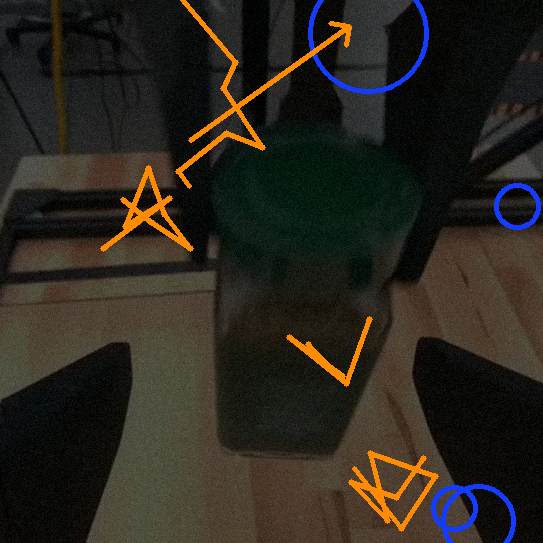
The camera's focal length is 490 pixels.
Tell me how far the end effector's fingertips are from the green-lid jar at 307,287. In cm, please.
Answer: 2.0
